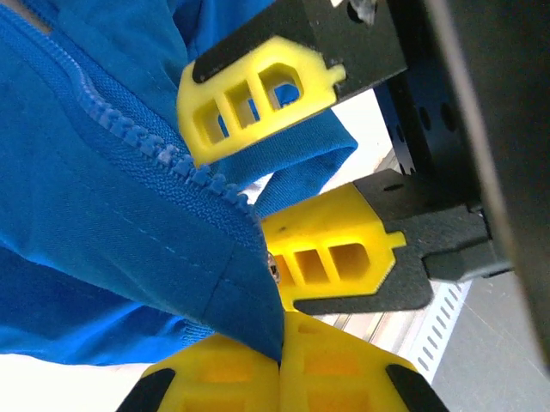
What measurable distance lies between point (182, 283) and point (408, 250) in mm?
54

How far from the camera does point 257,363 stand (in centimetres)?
6.7

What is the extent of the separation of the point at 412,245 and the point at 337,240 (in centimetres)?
1.8

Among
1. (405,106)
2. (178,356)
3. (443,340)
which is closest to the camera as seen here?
(178,356)

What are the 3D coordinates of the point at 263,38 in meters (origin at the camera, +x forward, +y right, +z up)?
(0.077, -0.003, 0.039)

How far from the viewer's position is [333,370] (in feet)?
0.239

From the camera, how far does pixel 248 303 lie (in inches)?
2.89

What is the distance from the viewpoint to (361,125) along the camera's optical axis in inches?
11.88

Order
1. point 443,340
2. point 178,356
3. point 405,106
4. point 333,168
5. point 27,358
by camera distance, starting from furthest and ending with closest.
point 443,340, point 333,168, point 27,358, point 405,106, point 178,356

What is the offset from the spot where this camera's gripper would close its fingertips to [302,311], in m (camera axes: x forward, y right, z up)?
(0.007, 0.007, 0.003)

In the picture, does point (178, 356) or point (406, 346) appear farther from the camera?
point (406, 346)

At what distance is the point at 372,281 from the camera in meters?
0.088

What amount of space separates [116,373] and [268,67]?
0.179 m

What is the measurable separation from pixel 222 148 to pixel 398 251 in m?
0.052

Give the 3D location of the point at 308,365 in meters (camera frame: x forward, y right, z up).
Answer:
(0.069, 0.007, -0.033)

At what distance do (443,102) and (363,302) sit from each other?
53 millimetres

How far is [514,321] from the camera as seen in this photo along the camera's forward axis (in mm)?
377

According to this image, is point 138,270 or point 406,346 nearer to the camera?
point 138,270

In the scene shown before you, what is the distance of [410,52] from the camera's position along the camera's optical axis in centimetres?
7.4

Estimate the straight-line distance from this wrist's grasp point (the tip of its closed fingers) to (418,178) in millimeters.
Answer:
59

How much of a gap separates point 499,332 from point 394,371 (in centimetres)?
38.4

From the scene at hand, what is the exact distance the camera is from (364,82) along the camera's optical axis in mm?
75

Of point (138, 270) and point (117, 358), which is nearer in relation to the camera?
point (138, 270)

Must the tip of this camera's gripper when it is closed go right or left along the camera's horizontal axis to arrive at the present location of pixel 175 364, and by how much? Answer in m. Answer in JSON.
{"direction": "left", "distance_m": 0.021}

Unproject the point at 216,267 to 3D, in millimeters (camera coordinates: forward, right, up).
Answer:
(75, -13, -14)

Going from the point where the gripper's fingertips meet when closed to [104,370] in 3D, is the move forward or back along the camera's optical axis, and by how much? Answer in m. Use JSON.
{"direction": "forward", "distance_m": 0.084}

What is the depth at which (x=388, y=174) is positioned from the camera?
0.377 feet
